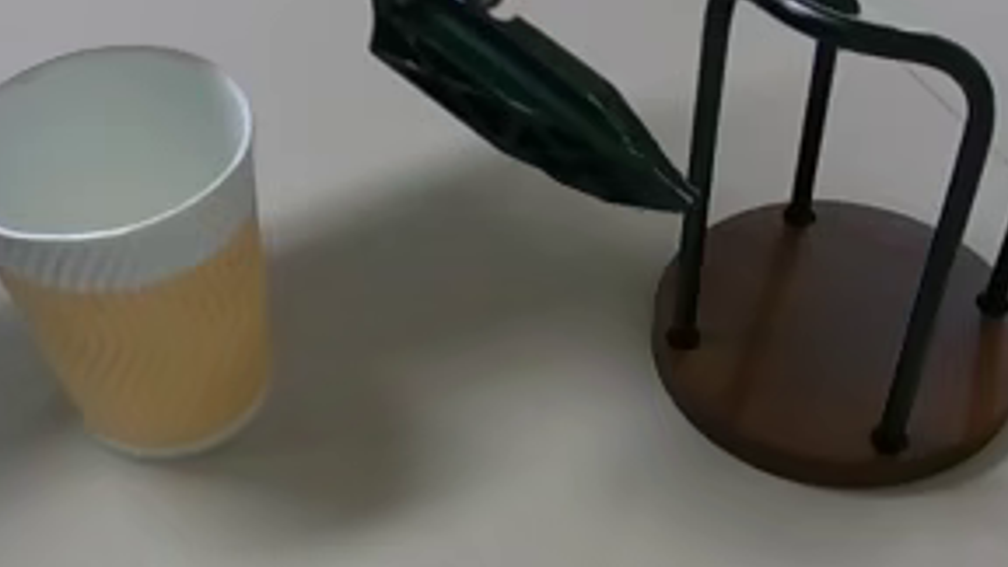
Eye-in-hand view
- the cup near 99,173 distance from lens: 36 cm.
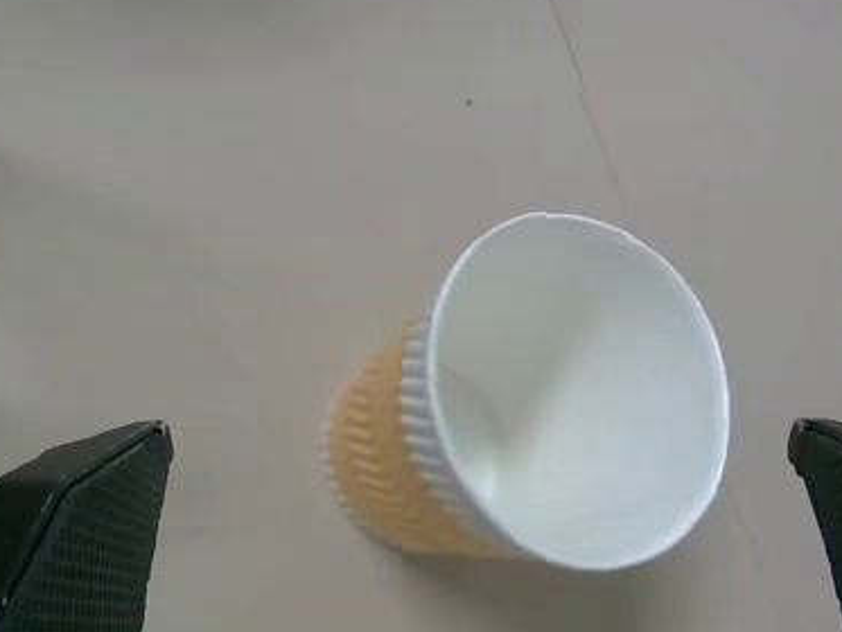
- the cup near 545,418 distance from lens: 25 cm.
